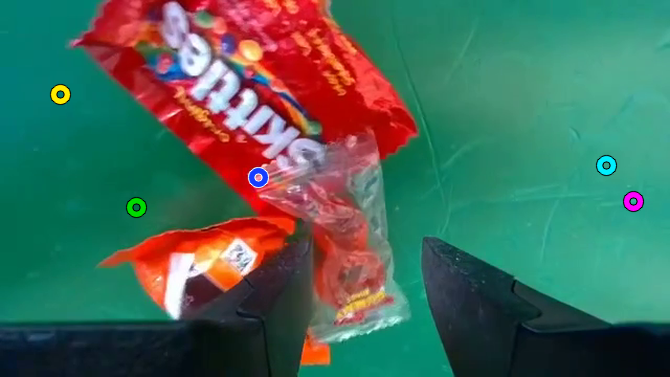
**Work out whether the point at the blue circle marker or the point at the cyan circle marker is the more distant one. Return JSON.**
{"value": "point at the cyan circle marker"}

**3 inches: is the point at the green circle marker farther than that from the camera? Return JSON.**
{"value": true}

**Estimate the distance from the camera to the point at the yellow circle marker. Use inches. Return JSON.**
{"value_in": 3.8}

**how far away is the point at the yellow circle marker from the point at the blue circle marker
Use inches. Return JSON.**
{"value_in": 2.4}

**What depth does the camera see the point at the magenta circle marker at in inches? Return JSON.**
{"value_in": 5.7}

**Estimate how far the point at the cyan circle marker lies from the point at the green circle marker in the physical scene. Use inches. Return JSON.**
{"value_in": 6.9}

